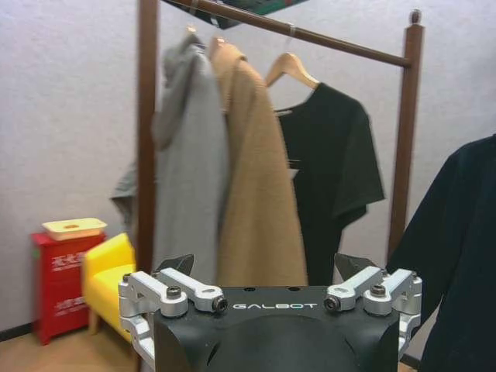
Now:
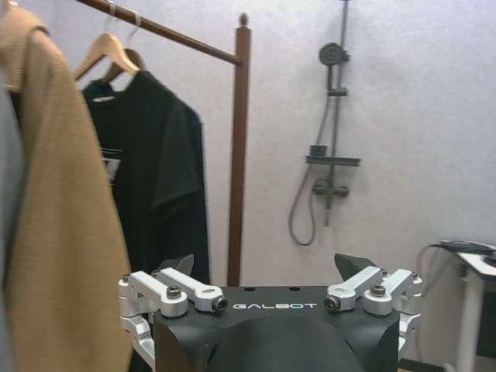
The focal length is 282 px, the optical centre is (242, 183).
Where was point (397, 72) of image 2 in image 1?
out of view
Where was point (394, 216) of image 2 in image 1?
out of view
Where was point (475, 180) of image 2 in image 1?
out of view
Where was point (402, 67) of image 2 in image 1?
out of view
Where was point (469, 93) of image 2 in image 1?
out of view
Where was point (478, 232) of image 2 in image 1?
out of view
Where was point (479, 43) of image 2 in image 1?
out of view
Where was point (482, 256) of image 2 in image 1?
out of view
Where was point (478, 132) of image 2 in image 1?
out of view
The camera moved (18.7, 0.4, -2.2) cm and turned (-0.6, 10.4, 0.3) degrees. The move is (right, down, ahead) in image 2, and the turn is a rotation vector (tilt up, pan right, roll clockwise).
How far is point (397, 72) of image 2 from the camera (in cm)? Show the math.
In image 1: out of view, so can't triangulate
Depth by eye ≈ 148.7 cm
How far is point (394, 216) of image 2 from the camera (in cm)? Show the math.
In image 1: out of view, so can't triangulate
Depth by eye ≈ 153.1 cm
